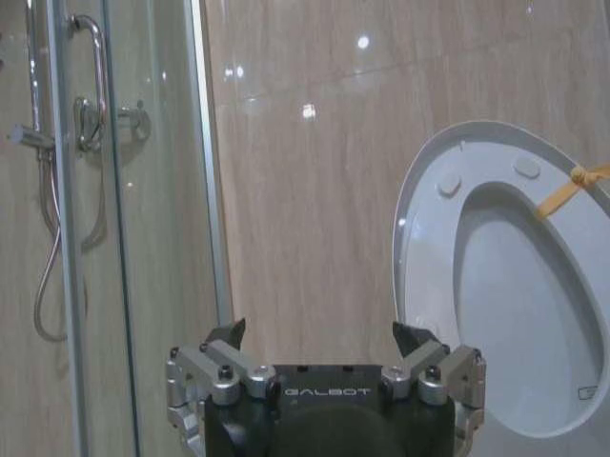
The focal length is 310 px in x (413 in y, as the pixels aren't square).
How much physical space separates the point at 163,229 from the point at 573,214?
28.34 inches

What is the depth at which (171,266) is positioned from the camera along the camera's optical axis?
2.035 feet

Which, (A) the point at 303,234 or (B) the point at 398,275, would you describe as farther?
(A) the point at 303,234

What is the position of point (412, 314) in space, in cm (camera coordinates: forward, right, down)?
(49.9, 17.3, 10.0)

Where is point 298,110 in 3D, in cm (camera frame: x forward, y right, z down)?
(86.5, -1.9, -25.5)

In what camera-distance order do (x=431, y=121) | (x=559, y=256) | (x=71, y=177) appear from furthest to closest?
(x=431, y=121) → (x=559, y=256) → (x=71, y=177)

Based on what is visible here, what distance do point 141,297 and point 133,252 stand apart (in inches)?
2.24

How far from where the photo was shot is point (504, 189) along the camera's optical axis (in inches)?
21.13

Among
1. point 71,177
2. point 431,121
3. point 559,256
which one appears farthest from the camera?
point 431,121

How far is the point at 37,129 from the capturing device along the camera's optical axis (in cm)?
82.2

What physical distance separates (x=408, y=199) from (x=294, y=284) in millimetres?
364

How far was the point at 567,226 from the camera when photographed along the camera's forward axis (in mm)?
489

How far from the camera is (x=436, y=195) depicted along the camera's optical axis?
1.809 ft

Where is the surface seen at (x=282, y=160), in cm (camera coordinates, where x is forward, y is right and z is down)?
(86.2, -6.5, -15.0)

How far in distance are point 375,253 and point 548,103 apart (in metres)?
0.526

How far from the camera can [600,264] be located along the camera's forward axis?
460 mm

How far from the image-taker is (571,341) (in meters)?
0.494

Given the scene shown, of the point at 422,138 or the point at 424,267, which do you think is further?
the point at 422,138

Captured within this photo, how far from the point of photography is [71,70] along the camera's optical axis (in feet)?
1.467

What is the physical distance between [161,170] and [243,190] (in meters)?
0.270

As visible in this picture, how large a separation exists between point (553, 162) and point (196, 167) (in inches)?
30.05

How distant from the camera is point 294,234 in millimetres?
838

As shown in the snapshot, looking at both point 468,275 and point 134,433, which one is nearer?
point 134,433
